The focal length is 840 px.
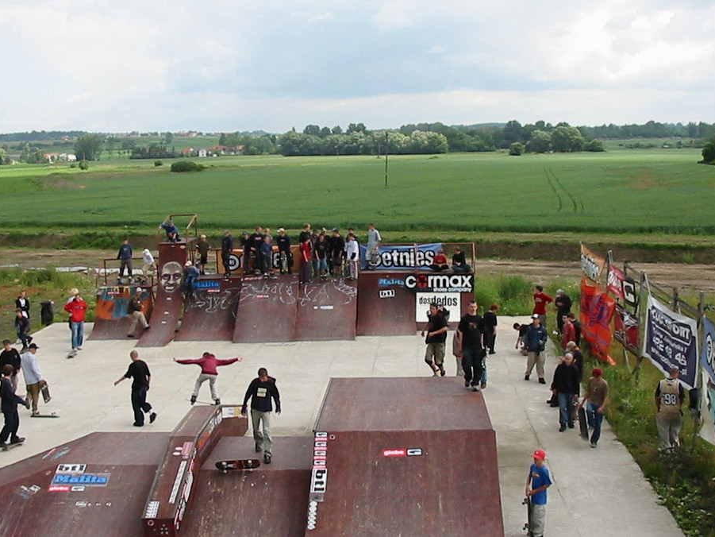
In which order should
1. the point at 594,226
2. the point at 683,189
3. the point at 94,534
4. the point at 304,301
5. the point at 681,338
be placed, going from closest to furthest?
the point at 94,534, the point at 681,338, the point at 304,301, the point at 594,226, the point at 683,189

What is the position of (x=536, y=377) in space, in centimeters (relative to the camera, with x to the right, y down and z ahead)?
(394, 240, 1853)

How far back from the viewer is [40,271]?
34.4 m

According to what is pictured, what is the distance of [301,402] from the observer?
1702cm

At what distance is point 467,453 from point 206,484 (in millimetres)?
3673

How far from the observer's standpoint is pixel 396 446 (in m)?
11.6

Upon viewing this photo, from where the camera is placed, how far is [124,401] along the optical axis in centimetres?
1741

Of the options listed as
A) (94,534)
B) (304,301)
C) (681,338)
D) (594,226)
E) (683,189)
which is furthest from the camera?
(683,189)

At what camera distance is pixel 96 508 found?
11633 millimetres

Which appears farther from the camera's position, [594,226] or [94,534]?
[594,226]

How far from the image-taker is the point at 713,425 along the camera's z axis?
12.0 metres

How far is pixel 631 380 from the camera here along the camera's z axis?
56.7 ft

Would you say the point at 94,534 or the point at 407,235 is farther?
the point at 407,235

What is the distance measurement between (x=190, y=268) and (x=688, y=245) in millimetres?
28146

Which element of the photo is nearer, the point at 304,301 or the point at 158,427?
the point at 158,427

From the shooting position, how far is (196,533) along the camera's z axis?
36.4 ft

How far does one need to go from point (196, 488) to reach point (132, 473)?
1090 mm

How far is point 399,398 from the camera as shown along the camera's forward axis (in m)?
13.4

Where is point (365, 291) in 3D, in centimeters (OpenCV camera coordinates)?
(22, 64, 2369)

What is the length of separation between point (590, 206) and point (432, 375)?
45309mm

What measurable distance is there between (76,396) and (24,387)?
78.3 inches

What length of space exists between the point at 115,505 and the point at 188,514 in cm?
115

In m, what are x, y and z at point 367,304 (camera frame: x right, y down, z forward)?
(0.29, 1.02, 23.55)
